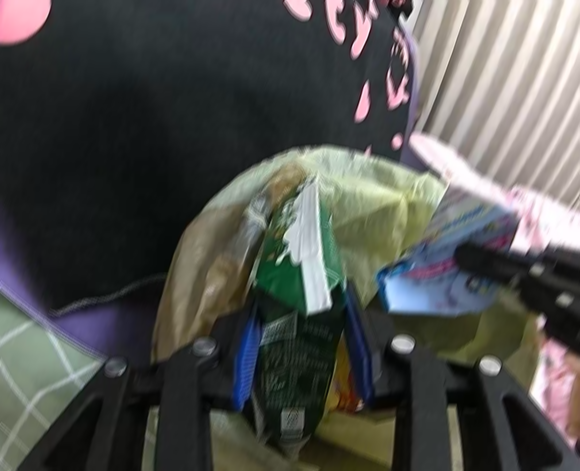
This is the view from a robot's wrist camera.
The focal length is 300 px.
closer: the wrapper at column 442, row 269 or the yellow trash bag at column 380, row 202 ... the wrapper
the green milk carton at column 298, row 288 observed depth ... 9.4 cm
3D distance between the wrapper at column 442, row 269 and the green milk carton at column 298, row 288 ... 9.8 cm
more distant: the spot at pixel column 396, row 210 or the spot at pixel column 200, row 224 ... the spot at pixel column 396, row 210
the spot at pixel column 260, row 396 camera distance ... 10.3 cm
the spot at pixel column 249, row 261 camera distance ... 12.2 cm
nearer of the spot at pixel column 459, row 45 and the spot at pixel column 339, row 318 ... the spot at pixel column 339, row 318
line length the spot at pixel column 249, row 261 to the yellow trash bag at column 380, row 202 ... 9.7 cm
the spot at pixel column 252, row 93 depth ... 17.8 cm
